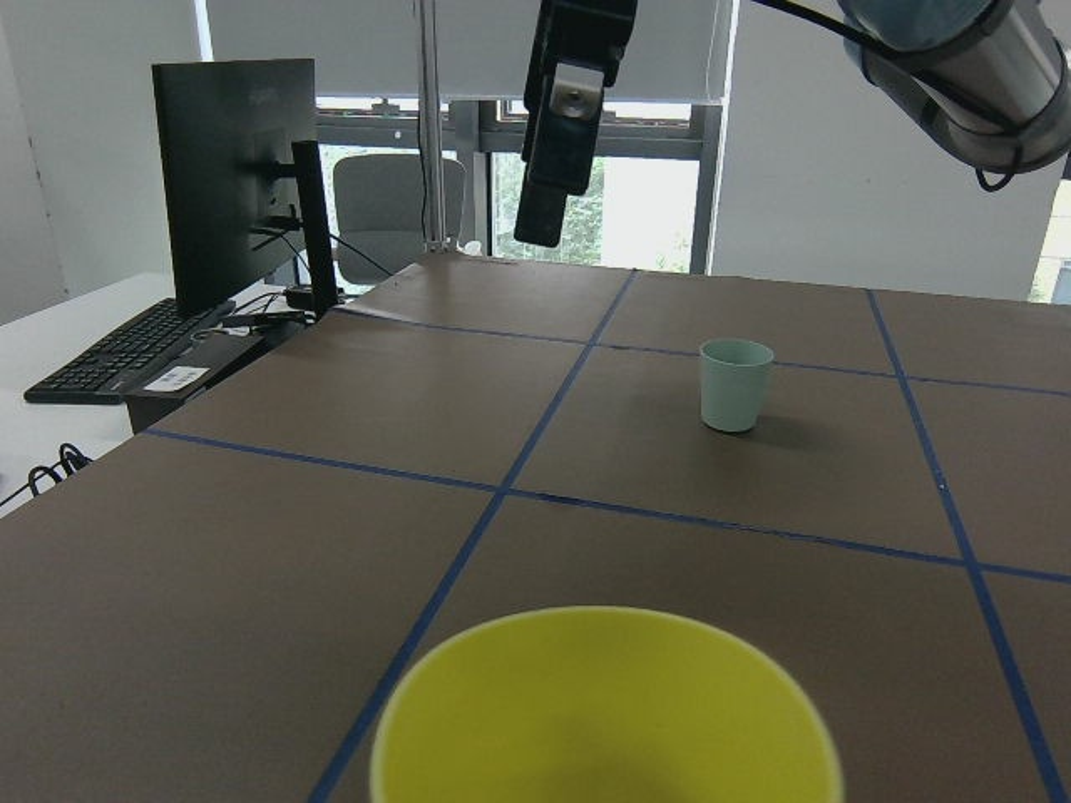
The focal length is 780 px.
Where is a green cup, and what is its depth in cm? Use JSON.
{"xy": [733, 367], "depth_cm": 80.2}
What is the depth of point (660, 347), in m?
1.065
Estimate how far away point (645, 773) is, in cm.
25.2
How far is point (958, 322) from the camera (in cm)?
118.4
